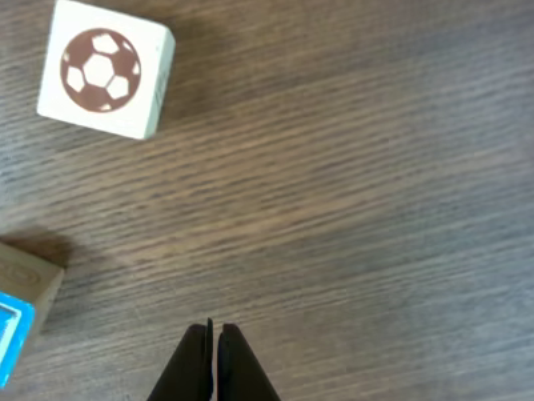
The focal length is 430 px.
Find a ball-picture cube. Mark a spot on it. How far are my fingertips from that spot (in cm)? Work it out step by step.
Where the fingertips would meet: at (213, 344), depth ≈ 9.5 cm
Ball-picture cube: at (109, 48), depth ≈ 11.0 cm
Forward = object depth − fingertip depth = 11.0 − 9.5 = 1.5 cm
Right of the fingertips ≈ -2.6 cm
Down from the fingertips ≈ -7.0 cm
Straight-line distance = √(forward² + right² + down²) = √(1.5² + (-2.6)² + (-7.0)²) = 7.6 cm
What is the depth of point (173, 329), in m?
0.158
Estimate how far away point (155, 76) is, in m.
0.112
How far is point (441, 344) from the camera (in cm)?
16.2
